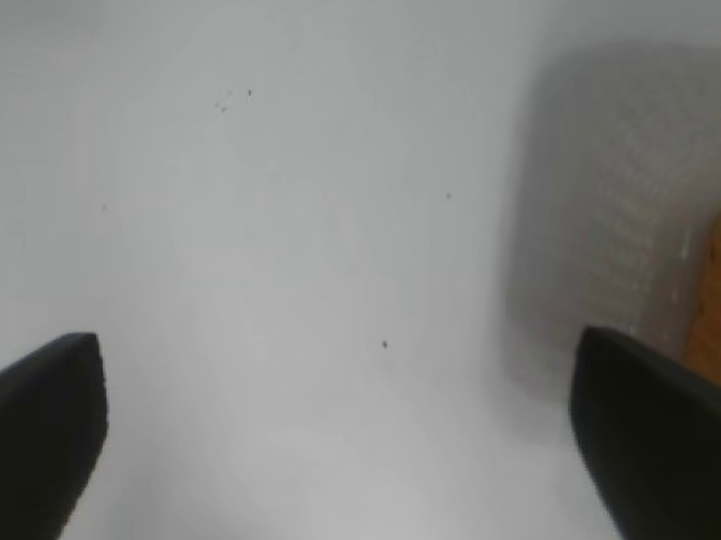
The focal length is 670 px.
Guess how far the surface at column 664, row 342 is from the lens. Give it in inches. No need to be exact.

Approximately 13 inches.

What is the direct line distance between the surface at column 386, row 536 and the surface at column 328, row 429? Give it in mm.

Approximately 69 millimetres.

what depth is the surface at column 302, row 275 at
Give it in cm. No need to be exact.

Approximately 32 centimetres.

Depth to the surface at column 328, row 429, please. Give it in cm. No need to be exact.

Approximately 34 centimetres.

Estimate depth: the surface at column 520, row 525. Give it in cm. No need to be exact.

Approximately 36 centimetres.

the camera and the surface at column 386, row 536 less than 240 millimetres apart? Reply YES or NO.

NO.

